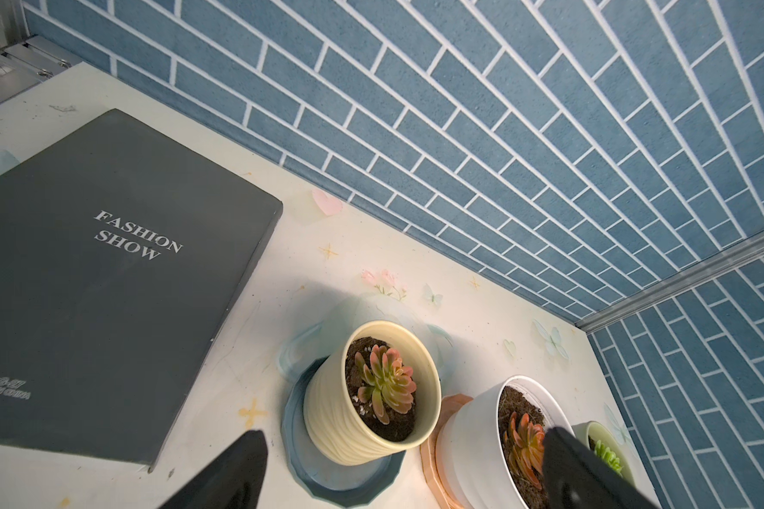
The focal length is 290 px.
The grey-blue saucer near (348, 486) — how much sideways and how much up or down to line up?
left 55 millimeters, then down 215 millimeters

Would a move to the left bring the gripper in line with the grey book near (136, 232)? (yes/no)
yes

What is the depth value of the succulent near (391, 387)?
252 millimeters

Question for the scene: gripper goes 210 millimeters ahead in its facing direction — is the grey-blue saucer near (348, 486) still beyond it? (yes/no)
no

Tell me the along-axis distance from the gripper's tips to the grey book near (136, 232).
181 millimeters

Tell me if the tool tip is pointed at the succulent near (391, 387) with no more than 50 millimeters of miss. (yes/no)
no

